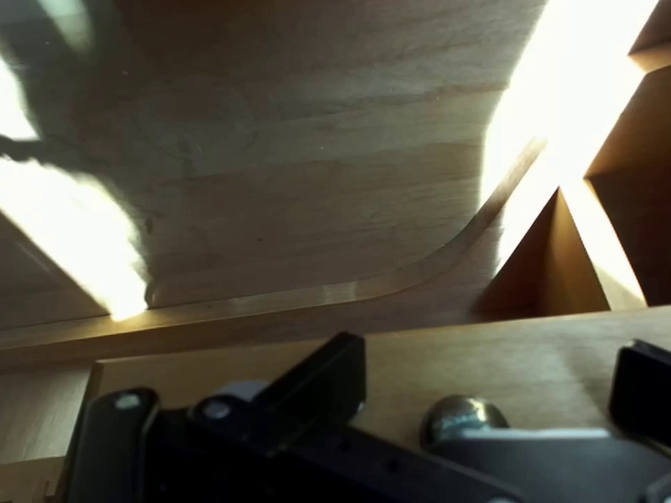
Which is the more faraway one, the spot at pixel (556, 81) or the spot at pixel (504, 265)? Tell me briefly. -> Farther: the spot at pixel (504, 265)
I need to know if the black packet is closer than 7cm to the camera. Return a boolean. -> I can't find the black packet in this picture.
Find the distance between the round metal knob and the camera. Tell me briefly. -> Close to 9.0cm.
